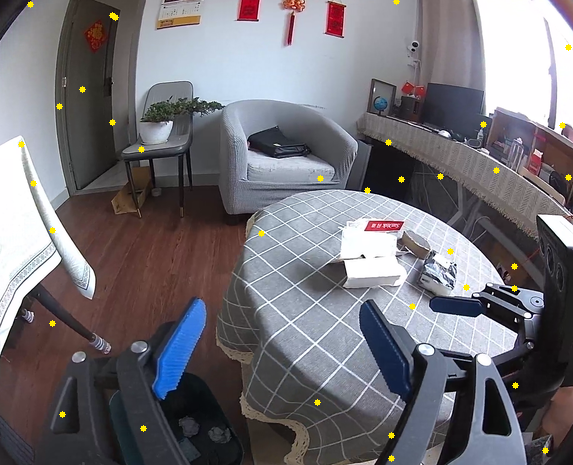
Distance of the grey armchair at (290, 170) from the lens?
The grey armchair at (290, 170) lies at roughly 112.5 cm from the camera.
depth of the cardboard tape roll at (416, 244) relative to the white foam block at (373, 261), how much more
The range offset of the cardboard tape roll at (416, 244) beyond the white foam block at (373, 261) is 7.7 cm.
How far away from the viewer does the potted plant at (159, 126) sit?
In camera coordinates, the potted plant at (159, 126) has a depth of 108.6 cm.
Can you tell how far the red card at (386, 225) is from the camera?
The distance between the camera and the red card at (386, 225) comes out to 32.1 cm.
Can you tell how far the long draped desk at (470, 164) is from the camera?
The distance between the camera and the long draped desk at (470, 164) comes out to 76.1 cm.
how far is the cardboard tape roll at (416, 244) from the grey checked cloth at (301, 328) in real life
The actual distance between the grey checked cloth at (301, 328) and the cardboard tape roll at (416, 244) is close to 24.1 cm.
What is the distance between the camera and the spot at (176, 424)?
The camera sees the spot at (176, 424) at a depth of 40.8 cm.
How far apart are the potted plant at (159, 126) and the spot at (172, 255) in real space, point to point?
The distance from the potted plant at (159, 126) to the spot at (172, 255) is 75.6 cm.
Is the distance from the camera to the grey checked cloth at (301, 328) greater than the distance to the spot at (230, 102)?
nope
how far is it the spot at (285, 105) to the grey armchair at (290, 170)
distance from the spot at (285, 105) to the grey armchair at (290, 170) is roughly 64.5 cm
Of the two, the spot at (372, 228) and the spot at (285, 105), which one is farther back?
As for the spot at (372, 228) and the spot at (285, 105), the farther away is the spot at (285, 105).
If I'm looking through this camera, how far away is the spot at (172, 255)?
From where the picture was taken, the spot at (172, 255) is about 101.3 cm away.
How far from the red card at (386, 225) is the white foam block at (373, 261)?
The real-world distance between the white foam block at (373, 261) and the red card at (386, 225) is approximately 9.4 cm.
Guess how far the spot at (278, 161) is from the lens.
The z-distance from the camera to the spot at (278, 161) is 115.3 cm.
